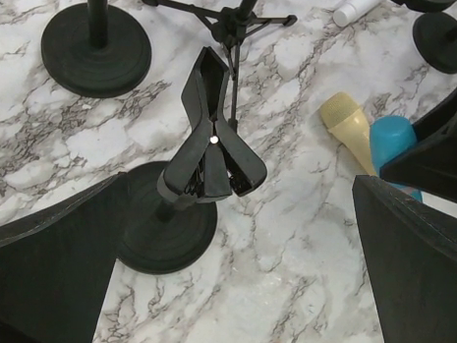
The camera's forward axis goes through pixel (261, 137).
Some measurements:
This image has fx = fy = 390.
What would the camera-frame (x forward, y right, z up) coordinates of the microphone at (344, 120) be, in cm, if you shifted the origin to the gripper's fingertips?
[30.2, 10.4, 3.9]

